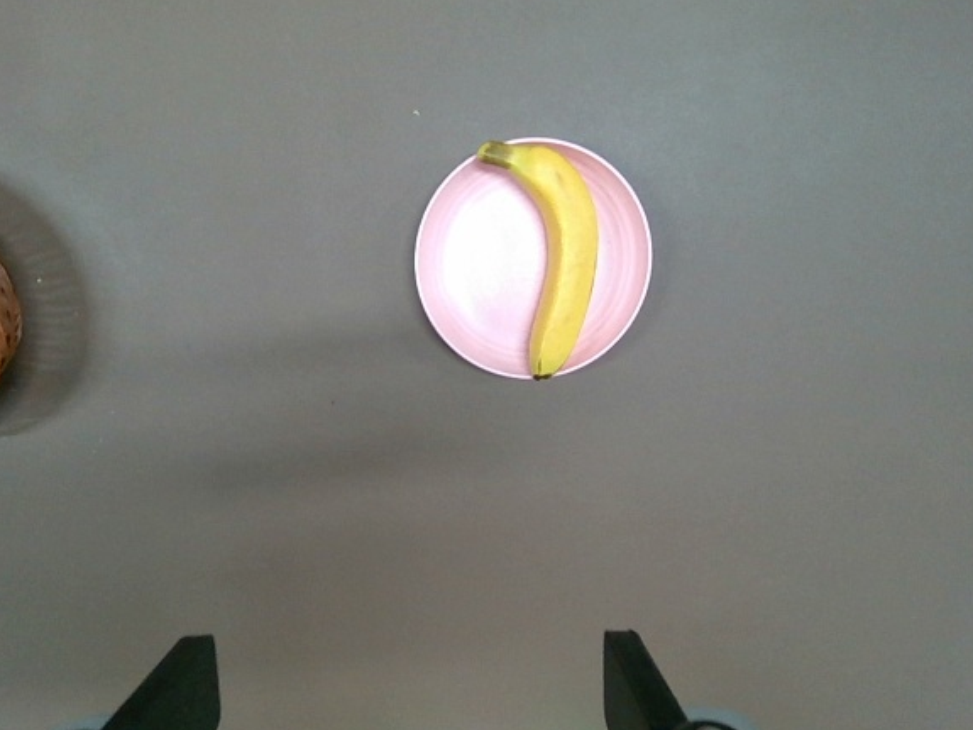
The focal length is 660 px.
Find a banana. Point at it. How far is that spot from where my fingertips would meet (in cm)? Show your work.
Where the fingertips would meet: at (411, 642), depth ≈ 16.4 cm
Banana: at (560, 248), depth ≈ 52.1 cm
Forward = object depth - fingertip depth = 52.1 - 16.4 = 35.7 cm
Right of the fingertips ≈ 9.6 cm
Down from the fingertips ≈ -18.4 cm
Distance = sqrt(forward^2 + right^2 + down^2) = sqrt(35.7^2 + 9.6^2 + (-18.4)^2) = 41.3 cm
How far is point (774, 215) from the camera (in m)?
0.546
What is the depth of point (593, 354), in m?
0.564
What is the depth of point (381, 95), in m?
0.541
